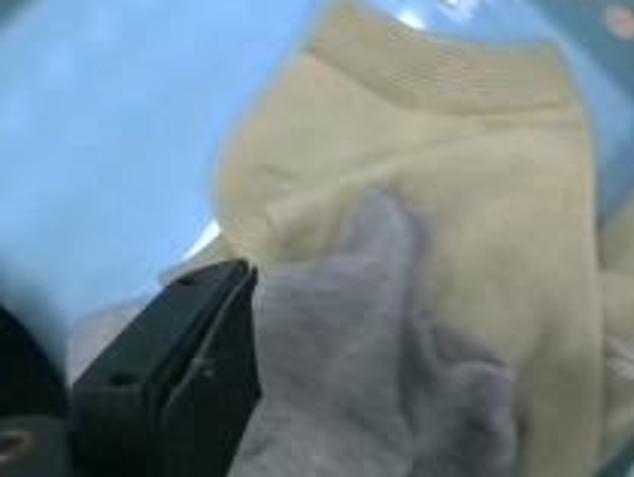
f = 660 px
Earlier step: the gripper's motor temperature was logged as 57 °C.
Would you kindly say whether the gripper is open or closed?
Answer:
The gripper appears to be closed, as its visible jaws are pressed together.
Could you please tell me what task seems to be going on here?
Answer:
Picking up or sorting socks.
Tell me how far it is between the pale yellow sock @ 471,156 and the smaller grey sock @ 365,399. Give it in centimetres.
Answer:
6.6
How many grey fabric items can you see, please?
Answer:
There is one grey fabric item in view.
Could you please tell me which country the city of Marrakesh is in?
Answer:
Marrakesh is in Morocco.
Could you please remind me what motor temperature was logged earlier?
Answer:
The motor temperature logged earlier was 57 °C.
